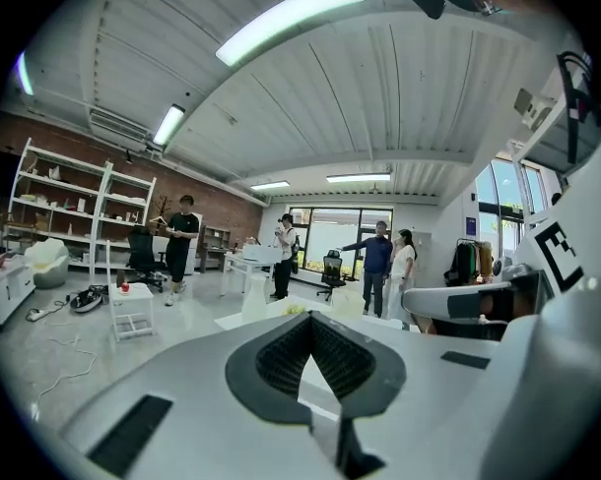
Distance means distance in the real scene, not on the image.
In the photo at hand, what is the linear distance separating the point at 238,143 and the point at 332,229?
3.372 metres

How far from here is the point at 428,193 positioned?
2.883 meters

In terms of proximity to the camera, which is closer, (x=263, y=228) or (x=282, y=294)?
(x=282, y=294)

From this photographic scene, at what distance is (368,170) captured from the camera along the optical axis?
2.687 meters

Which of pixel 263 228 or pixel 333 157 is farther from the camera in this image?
pixel 263 228

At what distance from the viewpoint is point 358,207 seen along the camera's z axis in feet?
13.638

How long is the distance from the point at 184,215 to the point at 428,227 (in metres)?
5.072

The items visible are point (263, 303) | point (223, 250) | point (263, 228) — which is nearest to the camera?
point (263, 303)

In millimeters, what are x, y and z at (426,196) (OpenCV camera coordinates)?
(3195, -1134, 3012)

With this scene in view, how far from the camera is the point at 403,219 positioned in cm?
338.3

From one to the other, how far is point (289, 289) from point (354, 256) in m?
2.042

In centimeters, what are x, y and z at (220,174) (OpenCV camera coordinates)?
(-229.0, -185.9, 376.9)

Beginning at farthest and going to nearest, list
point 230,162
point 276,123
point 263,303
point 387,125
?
point 230,162
point 276,123
point 387,125
point 263,303

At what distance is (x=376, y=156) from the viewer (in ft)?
6.617

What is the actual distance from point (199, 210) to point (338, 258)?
12.730 ft

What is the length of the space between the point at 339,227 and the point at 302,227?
1253mm

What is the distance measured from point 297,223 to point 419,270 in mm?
3870

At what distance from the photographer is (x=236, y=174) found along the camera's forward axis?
3428 mm

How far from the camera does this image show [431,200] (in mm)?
2943

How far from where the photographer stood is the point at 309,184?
393.5cm

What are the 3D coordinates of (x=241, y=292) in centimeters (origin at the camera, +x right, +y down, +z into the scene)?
(-117.8, 105.4, 279.0)

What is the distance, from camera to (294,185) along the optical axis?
4.145 metres

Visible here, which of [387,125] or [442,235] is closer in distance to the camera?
[387,125]
